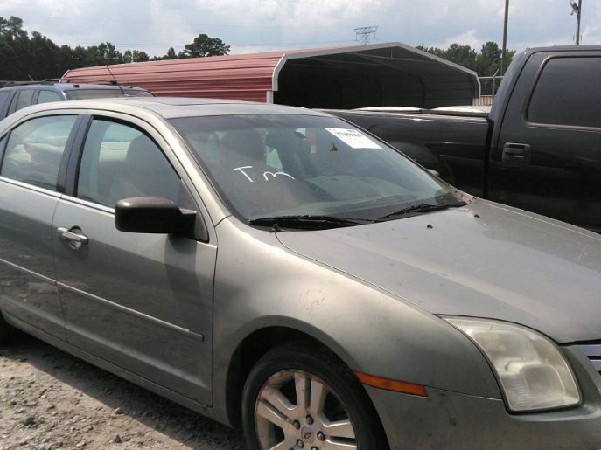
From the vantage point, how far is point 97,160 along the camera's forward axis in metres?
3.65

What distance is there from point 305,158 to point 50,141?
1501mm

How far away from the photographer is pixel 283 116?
384cm

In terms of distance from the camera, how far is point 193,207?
3043 mm

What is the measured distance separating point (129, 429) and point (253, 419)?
98 cm

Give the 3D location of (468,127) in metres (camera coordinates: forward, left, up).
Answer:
(5.53, -1.34, 0.78)

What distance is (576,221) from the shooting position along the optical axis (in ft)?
16.2

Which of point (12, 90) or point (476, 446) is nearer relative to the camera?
point (476, 446)

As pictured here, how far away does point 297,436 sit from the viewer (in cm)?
263

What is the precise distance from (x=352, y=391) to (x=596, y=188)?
3.22m

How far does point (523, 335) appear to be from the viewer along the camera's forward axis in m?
2.24

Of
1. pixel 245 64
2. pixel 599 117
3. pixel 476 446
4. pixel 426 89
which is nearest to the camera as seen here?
pixel 476 446

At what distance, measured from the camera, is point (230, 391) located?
9.46ft

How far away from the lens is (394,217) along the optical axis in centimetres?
320

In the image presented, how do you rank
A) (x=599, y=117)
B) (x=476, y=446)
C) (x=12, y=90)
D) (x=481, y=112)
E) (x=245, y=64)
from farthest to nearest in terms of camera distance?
(x=245, y=64) > (x=12, y=90) > (x=481, y=112) > (x=599, y=117) > (x=476, y=446)

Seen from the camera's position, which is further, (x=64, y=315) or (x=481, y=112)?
(x=481, y=112)

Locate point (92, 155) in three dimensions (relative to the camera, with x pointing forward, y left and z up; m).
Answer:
(3.68, 1.06, 0.35)

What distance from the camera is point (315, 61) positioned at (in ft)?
57.2

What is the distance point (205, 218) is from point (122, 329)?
0.75 meters

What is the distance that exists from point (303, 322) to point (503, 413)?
0.75 metres

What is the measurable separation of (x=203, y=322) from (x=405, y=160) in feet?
5.54

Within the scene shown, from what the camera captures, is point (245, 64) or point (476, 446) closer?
point (476, 446)

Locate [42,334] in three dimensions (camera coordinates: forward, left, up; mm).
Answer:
(3963, 1429, -611)
